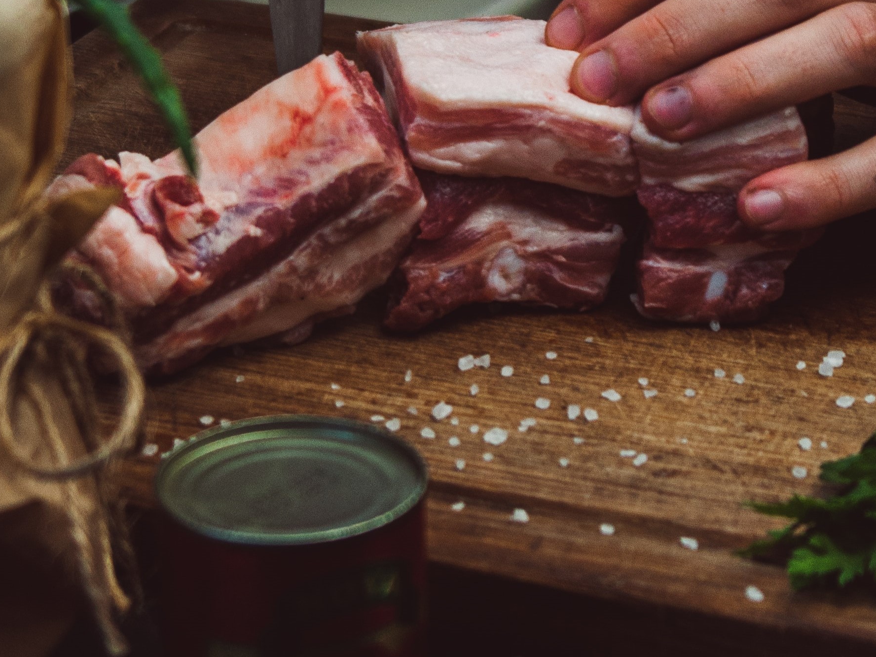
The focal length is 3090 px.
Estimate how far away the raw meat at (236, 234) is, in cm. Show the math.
Endpoints: (74, 256), (391, 122)
Physical size ≈ 9.6 cm
Size in pixels = √((391 − 74)² + (256 − 122)²) = 344 px
Distance from the camera = focal length × physical size ÷ size in pixels = 3090 × 9.6 ÷ 344 = 86.2 cm
